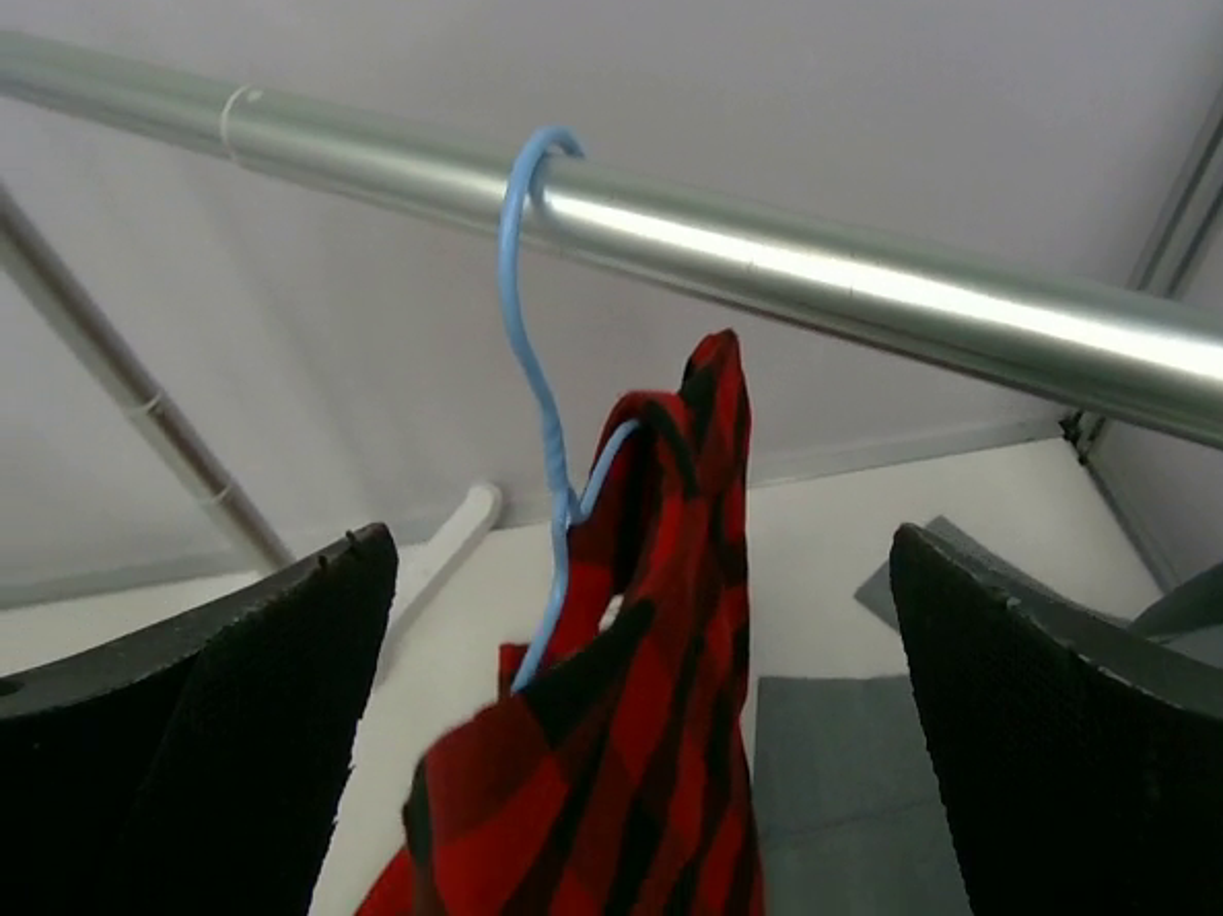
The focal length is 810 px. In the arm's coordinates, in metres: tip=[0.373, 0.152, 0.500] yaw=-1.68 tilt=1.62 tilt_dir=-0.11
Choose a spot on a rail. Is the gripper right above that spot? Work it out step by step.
Rail: pixel (927, 307)
Going straight down, the gripper lands at: (694, 883)
Offset right in the image ≈ 0.051 m
Offset up in the image ≈ 0.018 m
Image right, in the arm's axes = (cos(yaw), sin(yaw)) = (cos(-1.68), sin(-1.68)) = (-0.109, -0.994)
Image up, in the arm's axes = (-sin(yaw), cos(yaw)) = (0.994, -0.109)
Move = offset right · image right + offset up · image up = 0.051 · (-0.109, -0.994) + 0.018 · (0.994, -0.109) = (0.012, -0.053) m
Goal = tip + move = (0.373, 0.152) + (0.012, -0.053) = (0.385, 0.099) m
Distance to move = √(0.012² + (-0.053)²) = 0.054 m
Lined up (within 0.02 m)? 0.054 ≥ 0.02, so no
